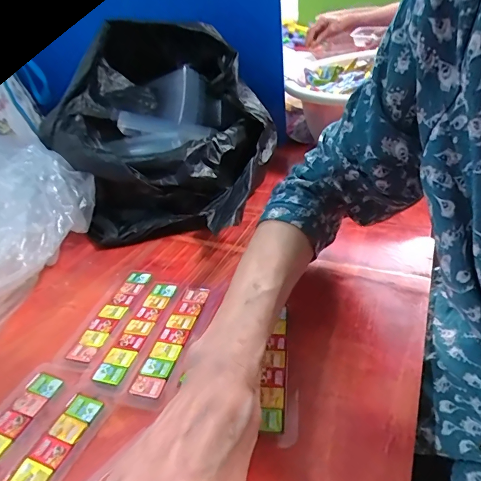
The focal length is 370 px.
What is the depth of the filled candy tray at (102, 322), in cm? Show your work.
Edges: (141, 271), (76, 362)
Actual span ≈ 11.3 cm
Span in the image = √((141 - 76)² + (362 - 271)²) = 112 px
Depth = focal length · actual span / span in the image = 370 · 11.3 / 112 = 37.3 cm
